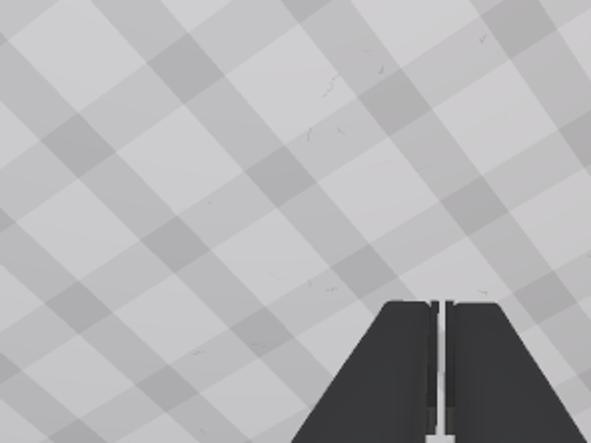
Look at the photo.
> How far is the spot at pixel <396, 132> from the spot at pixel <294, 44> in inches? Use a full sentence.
The spot at pixel <294, 44> lies at a distance from the spot at pixel <396, 132> of about 1.9in.
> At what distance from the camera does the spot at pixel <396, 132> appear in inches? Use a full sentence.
The depth at the spot at pixel <396, 132> is 11.9in.
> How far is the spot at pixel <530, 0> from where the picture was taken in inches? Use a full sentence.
As far as I can tell, the spot at pixel <530, 0> is 10.6in from the camera.
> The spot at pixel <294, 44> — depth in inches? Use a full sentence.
Along the camera's viewing axis, the spot at pixel <294, 44> is 11.4in out.
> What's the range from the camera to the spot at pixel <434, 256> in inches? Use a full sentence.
From the lens, the spot at pixel <434, 256> is about 12.9in away.
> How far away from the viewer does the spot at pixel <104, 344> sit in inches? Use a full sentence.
The spot at pixel <104, 344> is at a depth of 14.5in.
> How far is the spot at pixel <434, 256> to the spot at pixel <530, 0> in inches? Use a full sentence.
The real-world distance between the spot at pixel <434, 256> and the spot at pixel <530, 0> is approximately 4.2in.
